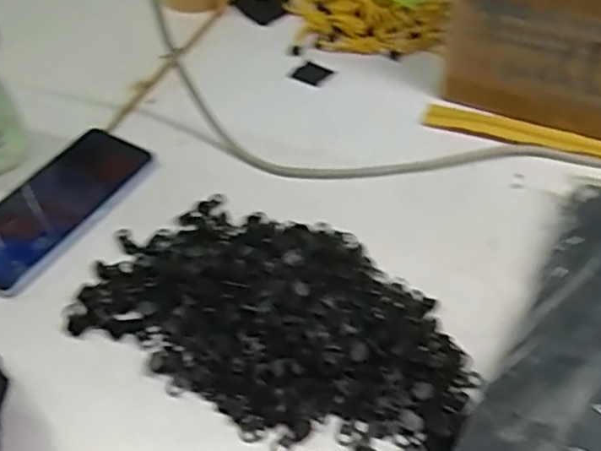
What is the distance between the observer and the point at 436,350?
1.344 ft

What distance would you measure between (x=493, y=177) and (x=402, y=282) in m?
0.139

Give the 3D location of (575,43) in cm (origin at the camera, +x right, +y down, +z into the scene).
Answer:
(22.0, -14.6, 49.3)

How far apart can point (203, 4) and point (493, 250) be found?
1.314ft

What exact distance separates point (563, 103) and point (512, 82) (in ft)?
0.158

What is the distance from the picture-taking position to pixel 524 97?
55.7 centimetres

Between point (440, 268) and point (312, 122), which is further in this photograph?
point (312, 122)

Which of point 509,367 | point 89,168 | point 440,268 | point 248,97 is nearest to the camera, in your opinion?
point 509,367

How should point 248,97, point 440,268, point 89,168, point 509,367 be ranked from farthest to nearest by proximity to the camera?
point 248,97 → point 89,168 → point 440,268 → point 509,367

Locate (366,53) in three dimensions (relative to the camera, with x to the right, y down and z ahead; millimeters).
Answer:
(67, -175, 639)

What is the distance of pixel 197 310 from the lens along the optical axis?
1.400 ft

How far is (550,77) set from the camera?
1.732 ft

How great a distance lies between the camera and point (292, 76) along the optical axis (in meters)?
0.618

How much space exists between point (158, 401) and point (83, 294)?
10.0 centimetres

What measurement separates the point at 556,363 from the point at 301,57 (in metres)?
0.403

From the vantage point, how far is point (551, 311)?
39.5 cm

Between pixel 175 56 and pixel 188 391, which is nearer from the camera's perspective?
pixel 188 391

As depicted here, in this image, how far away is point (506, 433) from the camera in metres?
0.330

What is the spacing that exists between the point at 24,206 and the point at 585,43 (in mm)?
461

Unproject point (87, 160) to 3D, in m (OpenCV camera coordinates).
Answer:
(-0.178, -0.054, 0.539)

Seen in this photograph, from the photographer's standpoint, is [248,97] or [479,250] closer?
[479,250]

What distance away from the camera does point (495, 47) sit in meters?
0.528

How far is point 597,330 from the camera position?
0.362 metres
